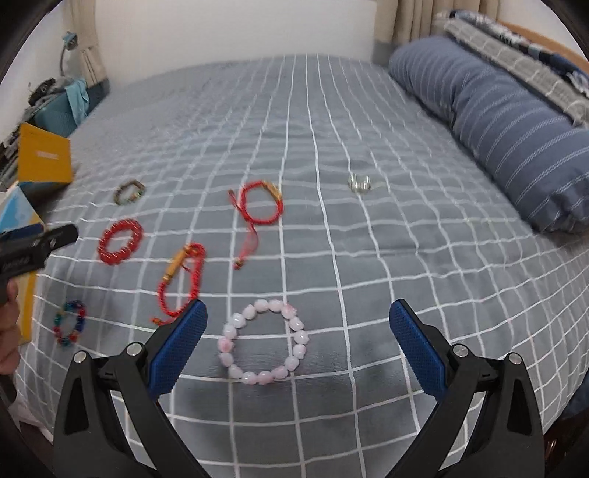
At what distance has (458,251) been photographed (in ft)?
0.716

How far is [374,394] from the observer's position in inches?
5.53

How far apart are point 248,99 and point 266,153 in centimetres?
33.1

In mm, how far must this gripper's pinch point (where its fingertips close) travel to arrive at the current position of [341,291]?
73

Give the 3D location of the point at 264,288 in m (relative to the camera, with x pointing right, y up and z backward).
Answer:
(-0.031, -0.042, -0.192)

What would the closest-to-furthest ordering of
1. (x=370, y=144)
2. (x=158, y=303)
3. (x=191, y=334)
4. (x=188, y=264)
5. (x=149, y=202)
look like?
(x=191, y=334)
(x=158, y=303)
(x=188, y=264)
(x=149, y=202)
(x=370, y=144)

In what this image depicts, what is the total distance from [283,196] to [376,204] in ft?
0.367

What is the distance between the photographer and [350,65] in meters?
0.730

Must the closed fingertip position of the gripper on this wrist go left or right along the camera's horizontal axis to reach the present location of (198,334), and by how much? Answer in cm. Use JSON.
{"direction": "left", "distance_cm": 5.1}

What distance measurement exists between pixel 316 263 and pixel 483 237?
0.228m

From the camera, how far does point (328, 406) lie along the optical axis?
13.6cm

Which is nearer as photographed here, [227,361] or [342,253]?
[227,361]

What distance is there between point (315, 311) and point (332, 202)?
0.442ft

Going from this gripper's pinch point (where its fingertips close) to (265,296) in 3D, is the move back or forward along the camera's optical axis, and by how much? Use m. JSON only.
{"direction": "forward", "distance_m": 0.059}

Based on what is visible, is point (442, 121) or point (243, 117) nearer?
point (243, 117)

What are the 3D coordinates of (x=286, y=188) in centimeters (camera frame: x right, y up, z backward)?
(-1.8, 6.4, -27.6)

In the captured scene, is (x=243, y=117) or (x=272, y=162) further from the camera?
(x=243, y=117)

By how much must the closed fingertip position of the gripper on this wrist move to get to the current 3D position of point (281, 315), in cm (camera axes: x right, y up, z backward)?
(-1.7, -2.6, -5.1)

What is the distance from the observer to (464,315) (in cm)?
17.4

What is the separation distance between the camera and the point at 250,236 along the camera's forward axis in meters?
0.225

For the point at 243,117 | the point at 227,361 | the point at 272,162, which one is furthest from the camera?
the point at 243,117

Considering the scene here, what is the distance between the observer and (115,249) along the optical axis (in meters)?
0.208

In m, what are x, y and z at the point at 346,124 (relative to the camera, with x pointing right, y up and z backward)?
(0.100, 0.249, -0.438)

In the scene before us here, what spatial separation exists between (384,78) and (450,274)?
855 millimetres

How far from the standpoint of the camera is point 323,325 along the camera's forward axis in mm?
175

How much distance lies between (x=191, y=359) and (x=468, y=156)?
2.003ft

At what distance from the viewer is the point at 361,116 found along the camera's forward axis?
475 millimetres
